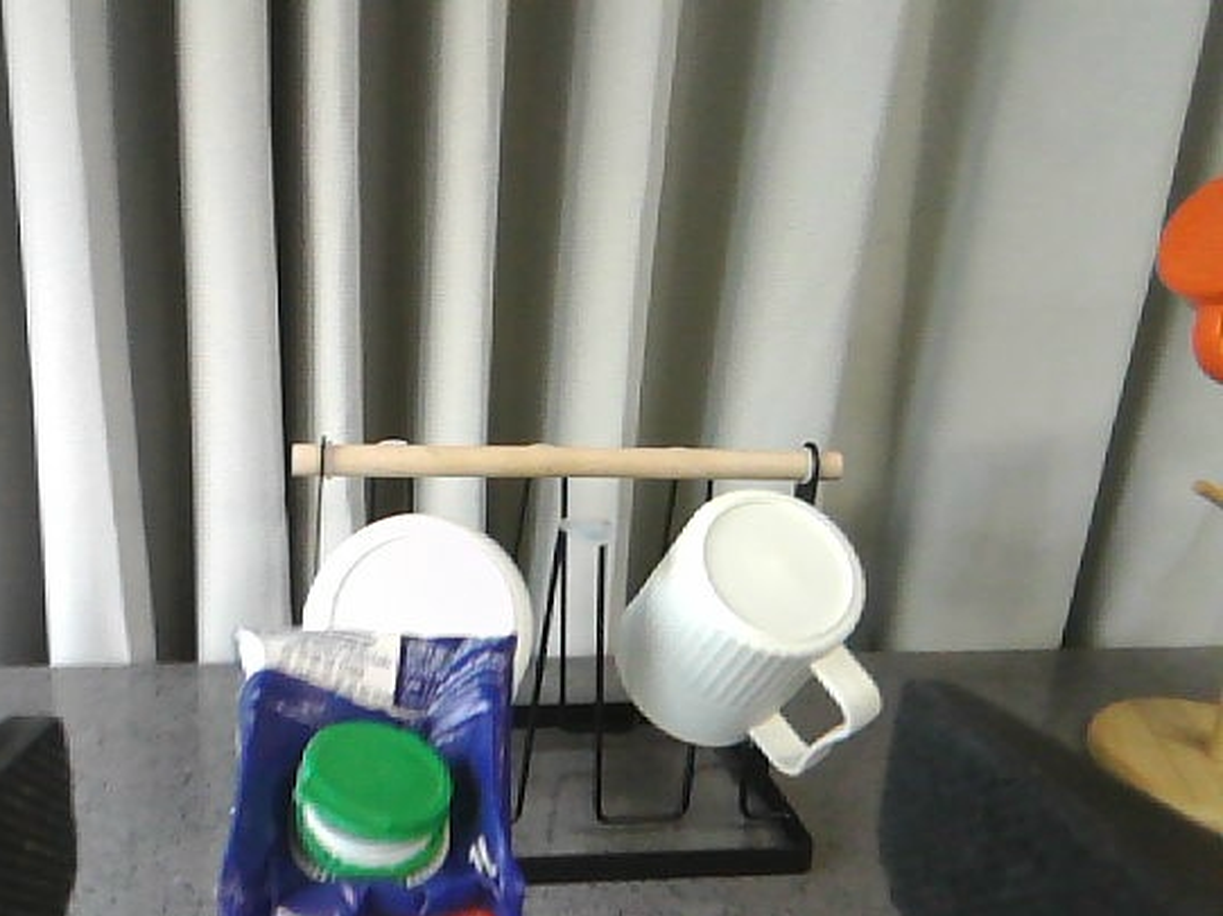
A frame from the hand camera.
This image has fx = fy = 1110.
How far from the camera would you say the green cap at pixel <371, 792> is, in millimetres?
210 mm
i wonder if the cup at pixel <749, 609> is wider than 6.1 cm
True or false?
True
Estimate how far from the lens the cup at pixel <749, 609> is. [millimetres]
429 mm
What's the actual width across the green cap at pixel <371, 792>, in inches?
1.1 in
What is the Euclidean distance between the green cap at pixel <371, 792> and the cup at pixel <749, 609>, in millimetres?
251 mm
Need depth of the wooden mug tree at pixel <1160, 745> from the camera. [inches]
23.4 in
